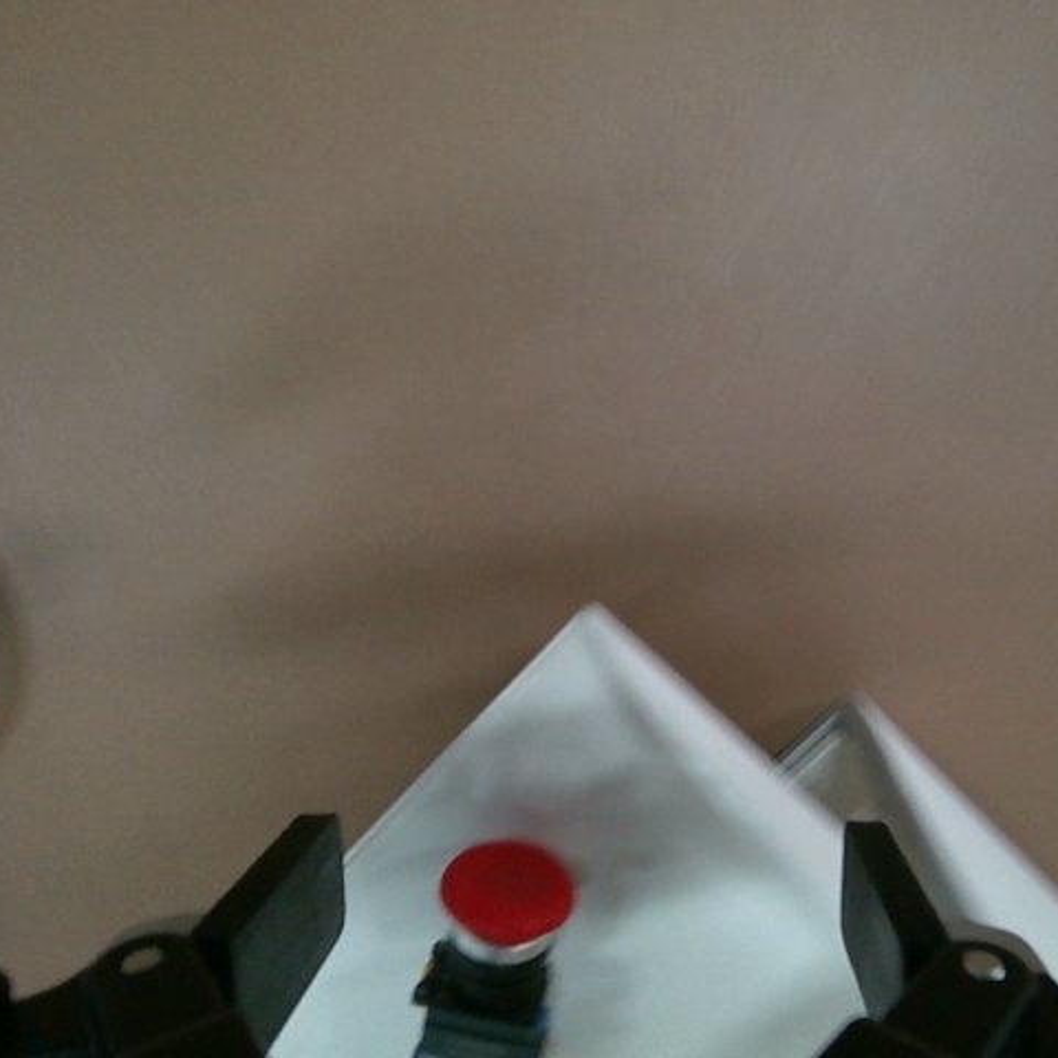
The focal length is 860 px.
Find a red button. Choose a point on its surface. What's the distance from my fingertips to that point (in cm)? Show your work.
Where the fingertips would meet: pixel (601, 843), depth: about 16.4 cm
Red button: pixel (508, 891), depth: about 25.5 cm
Ahead = object depth - fingertip depth = 25.5 - 16.4 = 9.1 cm
Right of the fingertips: about -3.4 cm
Down from the fingertips: about 4.8 cm
Total distance = sqrt(ahead^2 + right^2 + down^2) = sqrt(9.1^2 + (-3.4)^2 + 4.8^2) = 10.8 cm
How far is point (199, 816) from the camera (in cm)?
42.7
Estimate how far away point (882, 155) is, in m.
0.357
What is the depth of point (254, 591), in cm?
40.4
